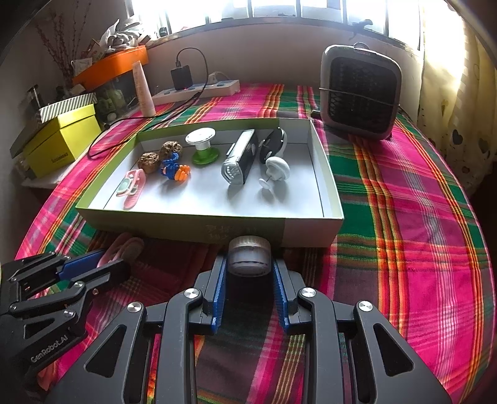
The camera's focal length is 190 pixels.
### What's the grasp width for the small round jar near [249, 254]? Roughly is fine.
The real width of the small round jar near [249, 254] is roughly 1 in.

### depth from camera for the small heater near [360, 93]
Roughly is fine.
Measured from the camera, the small heater near [360, 93] is 7 in away.

